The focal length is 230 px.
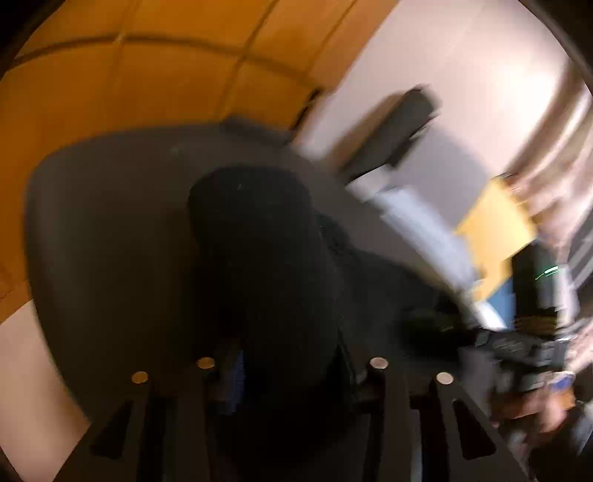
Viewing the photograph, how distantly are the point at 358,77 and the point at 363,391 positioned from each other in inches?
55.58

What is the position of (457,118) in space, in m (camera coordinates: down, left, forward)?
(-0.723, -0.859, 0.778)

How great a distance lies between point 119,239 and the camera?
168mm

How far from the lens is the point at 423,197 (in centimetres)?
86.4

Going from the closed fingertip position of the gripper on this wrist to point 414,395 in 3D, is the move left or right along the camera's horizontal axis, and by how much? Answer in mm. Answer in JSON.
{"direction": "right", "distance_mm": 49}

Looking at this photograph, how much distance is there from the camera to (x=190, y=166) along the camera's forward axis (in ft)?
0.953

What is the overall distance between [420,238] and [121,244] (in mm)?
783

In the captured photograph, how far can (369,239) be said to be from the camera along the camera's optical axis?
38.3 centimetres

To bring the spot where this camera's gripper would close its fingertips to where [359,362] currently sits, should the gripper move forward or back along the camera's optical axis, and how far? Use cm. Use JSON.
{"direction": "back", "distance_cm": 4.4}

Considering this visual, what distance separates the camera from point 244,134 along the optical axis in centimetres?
45.0

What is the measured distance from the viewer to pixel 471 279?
0.739 meters

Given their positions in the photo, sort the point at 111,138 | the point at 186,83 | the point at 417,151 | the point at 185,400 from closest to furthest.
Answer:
the point at 185,400, the point at 111,138, the point at 186,83, the point at 417,151

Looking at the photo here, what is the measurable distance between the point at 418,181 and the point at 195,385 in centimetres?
106.1

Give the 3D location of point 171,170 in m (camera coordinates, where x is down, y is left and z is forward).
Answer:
(-0.119, 0.162, 0.267)

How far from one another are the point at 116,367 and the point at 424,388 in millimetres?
175

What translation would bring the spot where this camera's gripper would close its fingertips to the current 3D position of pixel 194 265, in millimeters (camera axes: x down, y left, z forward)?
(-28, 84, 57)

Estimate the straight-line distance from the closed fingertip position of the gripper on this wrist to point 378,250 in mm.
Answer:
289

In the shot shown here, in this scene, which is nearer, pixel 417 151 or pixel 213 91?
pixel 213 91

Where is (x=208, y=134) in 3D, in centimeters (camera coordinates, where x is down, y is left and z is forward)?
(-24.6, 16.5, 38.8)

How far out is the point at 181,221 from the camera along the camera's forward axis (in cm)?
21.4

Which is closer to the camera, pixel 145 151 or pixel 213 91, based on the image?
pixel 145 151

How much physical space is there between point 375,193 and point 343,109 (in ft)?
2.517

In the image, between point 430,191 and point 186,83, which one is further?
point 430,191

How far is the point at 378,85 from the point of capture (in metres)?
0.913

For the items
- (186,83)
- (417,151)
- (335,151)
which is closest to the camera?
(186,83)

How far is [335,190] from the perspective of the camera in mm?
474
